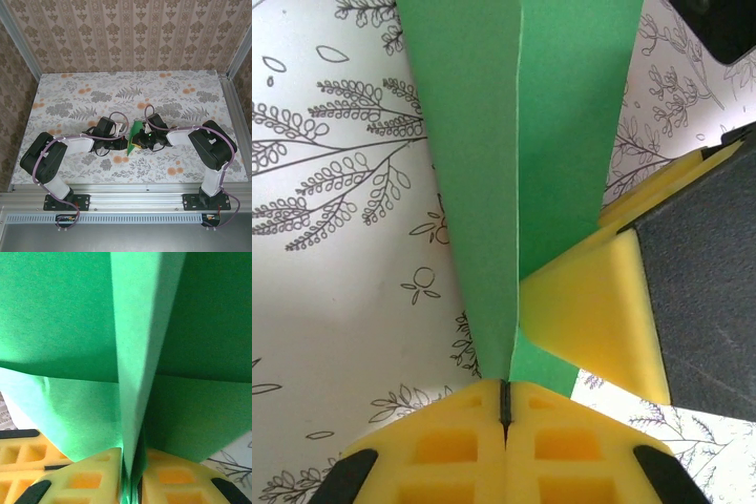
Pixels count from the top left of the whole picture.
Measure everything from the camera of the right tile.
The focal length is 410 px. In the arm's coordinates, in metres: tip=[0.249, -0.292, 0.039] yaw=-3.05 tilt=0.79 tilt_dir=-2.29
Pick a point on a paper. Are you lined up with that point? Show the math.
Paper: pixel (483, 178)
Going straight down, the gripper lands at: (453, 381)
Offset right in the image ≈ -0.002 m
Offset up in the image ≈ 0.051 m
Image right, in the arm's axes = (cos(yaw), sin(yaw)) = (cos(-3.05), sin(-3.05)) = (-0.996, -0.091)
Image up, in the arm's axes = (-sin(yaw), cos(yaw)) = (0.091, -0.996)
Move = offset right × image right + offset up × image up = -0.002 × (-0.996, -0.091) + 0.051 × (0.091, -0.996) = (0.007, -0.051) m
Target = tip + move = (0.249, -0.292) + (0.007, -0.051) = (0.256, -0.343) m
Distance to move = √(0.007² + (-0.051)²) = 0.051 m
Lined up (within 0.02 m)? 0.051 ≥ 0.02, so no
